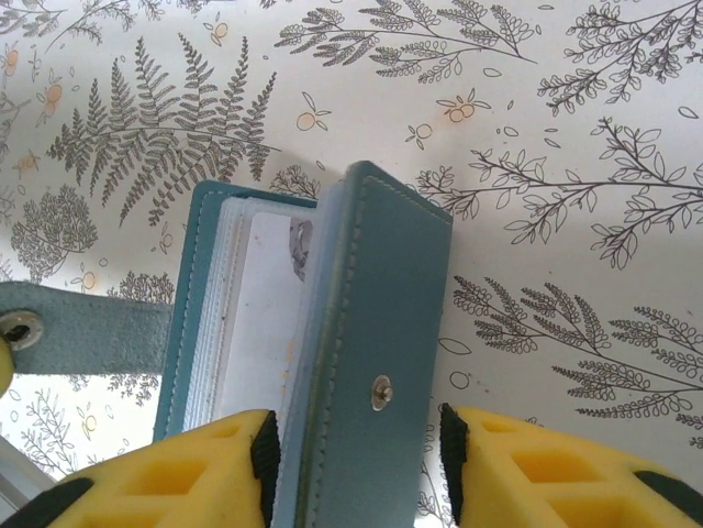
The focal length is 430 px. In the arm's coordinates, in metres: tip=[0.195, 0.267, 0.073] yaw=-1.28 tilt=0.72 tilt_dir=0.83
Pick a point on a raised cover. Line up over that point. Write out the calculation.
Raised cover: pixel (379, 330)
Where the gripper would land: (369, 422)
Error right in the image ≈ 0.001 m
Error up in the image ≈ 0.022 m
Image right, in the arm's axes = (cos(yaw), sin(yaw)) = (cos(-1.28), sin(-1.28)) = (0.287, -0.958)
Image up, in the arm's axes = (-sin(yaw), cos(yaw)) = (0.958, 0.287)
Move = error right · image right + error up · image up = 0.001 · (0.287, -0.958) + 0.022 · (0.958, 0.287) = (0.021, 0.005) m
Goal = tip + move = (0.195, 0.267) + (0.021, 0.005) = (0.216, 0.272) m
Distance to move = √(0.021² + 0.005²) = 0.022 m
Lined up before the move (within 0.02 m)? 0.022 ≥ 0.02, so no
